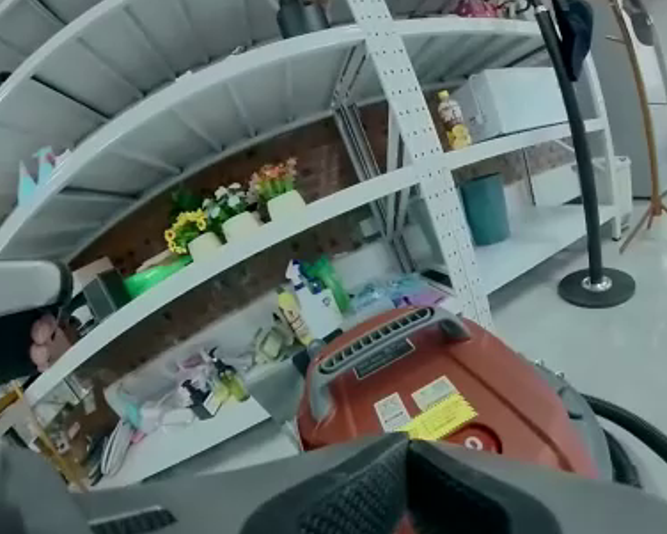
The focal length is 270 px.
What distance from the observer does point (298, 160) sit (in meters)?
1.293

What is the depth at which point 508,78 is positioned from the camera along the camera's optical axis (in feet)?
2.461

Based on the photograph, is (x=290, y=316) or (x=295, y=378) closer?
(x=295, y=378)

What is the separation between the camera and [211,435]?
2.512 feet

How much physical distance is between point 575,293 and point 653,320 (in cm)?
29.6

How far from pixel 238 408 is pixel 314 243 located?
31.84 inches

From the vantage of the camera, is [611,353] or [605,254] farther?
[605,254]

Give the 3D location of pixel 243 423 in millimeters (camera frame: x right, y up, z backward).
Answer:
(-301, -464, -765)

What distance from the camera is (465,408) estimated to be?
0.468ft

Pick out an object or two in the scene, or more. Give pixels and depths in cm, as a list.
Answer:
- yellow label [442, 421]: 14.4 cm

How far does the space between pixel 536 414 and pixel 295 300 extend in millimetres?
866

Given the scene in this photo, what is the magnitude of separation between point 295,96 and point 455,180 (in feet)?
2.982

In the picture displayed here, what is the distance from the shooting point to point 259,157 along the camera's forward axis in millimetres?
1266

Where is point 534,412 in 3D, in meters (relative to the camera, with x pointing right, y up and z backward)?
(0.119, -0.089, -0.116)

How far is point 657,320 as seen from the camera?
0.396 metres

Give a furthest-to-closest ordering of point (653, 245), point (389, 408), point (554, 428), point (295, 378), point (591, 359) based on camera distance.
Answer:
point (653, 245) > point (591, 359) > point (295, 378) > point (389, 408) > point (554, 428)

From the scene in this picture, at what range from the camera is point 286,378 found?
0.395 metres

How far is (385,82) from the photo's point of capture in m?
0.649
